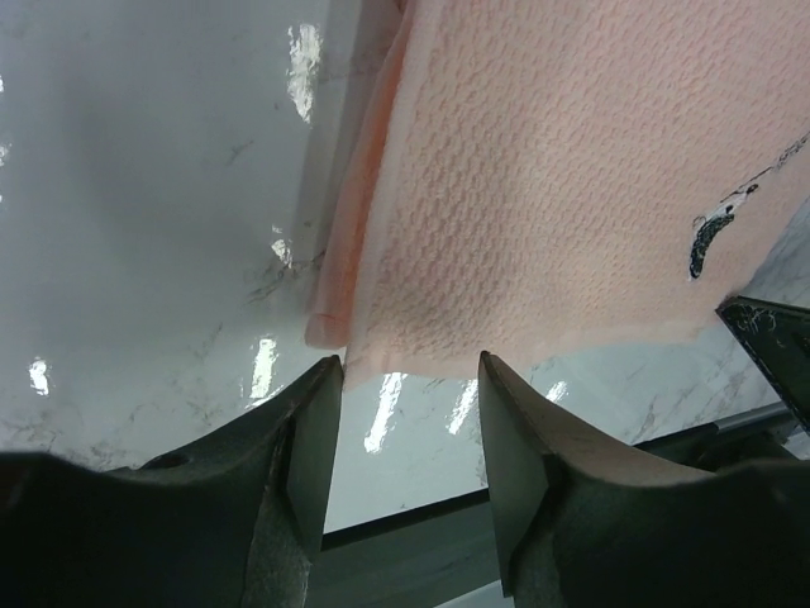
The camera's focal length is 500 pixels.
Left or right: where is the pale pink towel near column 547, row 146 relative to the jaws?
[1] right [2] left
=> [1]
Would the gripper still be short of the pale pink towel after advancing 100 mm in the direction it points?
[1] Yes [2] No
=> [2]
